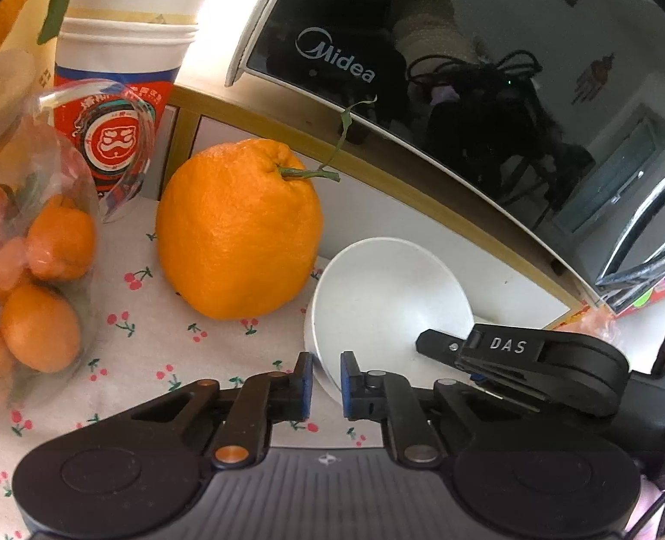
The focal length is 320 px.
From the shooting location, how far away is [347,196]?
0.819 feet

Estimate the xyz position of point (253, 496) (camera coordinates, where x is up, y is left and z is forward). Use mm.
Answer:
(-40, 14, 45)

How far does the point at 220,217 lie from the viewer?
0.143m

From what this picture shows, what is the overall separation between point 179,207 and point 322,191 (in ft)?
0.394

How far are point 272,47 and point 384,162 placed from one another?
0.135 metres

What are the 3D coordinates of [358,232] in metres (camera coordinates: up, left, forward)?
(0.033, -0.022, 0.273)

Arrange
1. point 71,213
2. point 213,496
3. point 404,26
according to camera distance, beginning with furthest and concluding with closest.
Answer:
1. point 404,26
2. point 71,213
3. point 213,496

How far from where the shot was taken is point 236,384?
0.161m

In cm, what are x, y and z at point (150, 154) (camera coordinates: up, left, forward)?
(7.0, 10.8, 16.0)

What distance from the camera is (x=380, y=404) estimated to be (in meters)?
0.098

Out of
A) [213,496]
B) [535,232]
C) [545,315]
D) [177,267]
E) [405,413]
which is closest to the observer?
[213,496]

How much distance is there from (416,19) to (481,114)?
67 mm

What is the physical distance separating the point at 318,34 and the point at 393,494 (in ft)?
0.567

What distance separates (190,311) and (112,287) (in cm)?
4.9

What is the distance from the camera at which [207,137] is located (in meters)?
0.206

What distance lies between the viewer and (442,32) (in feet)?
0.396

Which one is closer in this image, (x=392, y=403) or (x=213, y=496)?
(x=213, y=496)

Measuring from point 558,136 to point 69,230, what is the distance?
27.3 cm

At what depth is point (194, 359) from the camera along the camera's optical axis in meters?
0.156

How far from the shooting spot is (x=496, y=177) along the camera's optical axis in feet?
0.613

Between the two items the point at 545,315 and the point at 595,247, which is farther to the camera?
the point at 545,315

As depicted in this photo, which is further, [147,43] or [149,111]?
[149,111]

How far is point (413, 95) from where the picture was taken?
14.9 cm
